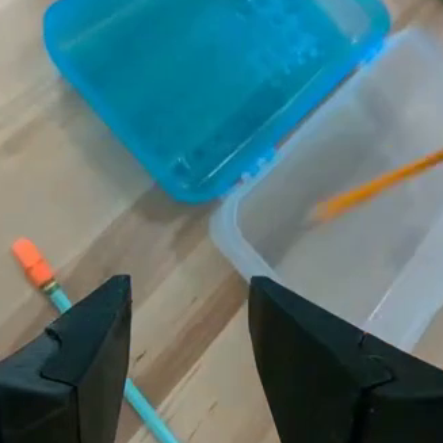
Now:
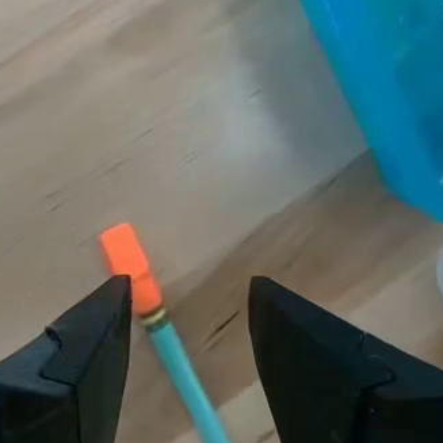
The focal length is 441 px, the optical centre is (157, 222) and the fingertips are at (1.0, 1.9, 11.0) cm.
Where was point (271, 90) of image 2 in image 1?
[92, 159]
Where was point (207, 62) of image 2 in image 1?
[55, 151]
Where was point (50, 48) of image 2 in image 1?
out of view
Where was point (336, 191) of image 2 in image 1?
[143, 204]
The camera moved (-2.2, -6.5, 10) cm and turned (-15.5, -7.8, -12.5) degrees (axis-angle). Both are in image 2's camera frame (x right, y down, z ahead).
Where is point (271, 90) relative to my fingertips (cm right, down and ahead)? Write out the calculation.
Match in image 1: (92, 159)
Lens distortion: small
Without the rotation = (92, 159) rotated by (15.5, 7.8, 12.5) degrees = (179, 24)
Shift in x = 179 - 271 = -92 px
Pixels from centre = 179 - 157 = 22 px
Depth = (focal length * move right - pixels from centre * move ahead) / shift = (441 * (-2.2) - 22 * 10) / (-92) = (-970.2 - 220) / (-92) = -1190.2 / (-92) = 12.9 cm
Right of the camera = (x - centre x) * depth / focal length = (271 - 157) * 12.9 / 441 = 3.3 cm
Down from the camera = (y - centre y) * depth / focal length = (90 - 222) * 12.9 / 441 = -3.9 cm
Offset = (right, down, depth) - fingertips = (3.3, -3.9, 12.9) - (1.0, 1.9, 11.0) = (2.3, -5.8, 1.9) cm
Between the fingers? no
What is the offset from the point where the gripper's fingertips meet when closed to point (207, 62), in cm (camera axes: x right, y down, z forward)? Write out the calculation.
Match in image 1: (55, 151)
Lens distortion: small
Without the rotation = (55, 151) rotated by (15.5, 7.8, 12.5) degrees = (143, 7)
Shift in x = 143 - 207 = -64 px
Pixels from centre = 143 - 157 = -14 px
Depth = (focal length * move right - pixels from centre * move ahead) / shift = (441 * (-2.2) - (-14) * 10) / (-64) = (-970.2 - (-140)) / (-64) = -830.2 / (-64) = 13.0 cm
Right of the camera = (x - centre x) * depth / focal length = (207 - 157) * 13.0 / 441 = 1.5 cm
Down from the camera = (y - centre y) * depth / focal length = (62 - 222) * 13.0 / 441 = -4.7 cm
Offset = (right, down, depth) - fingertips = (1.5, -4.7, 13.0) - (1.0, 1.9, 11.0) = (0.5, -6.6, 2.0) cm
Between the fingers? no
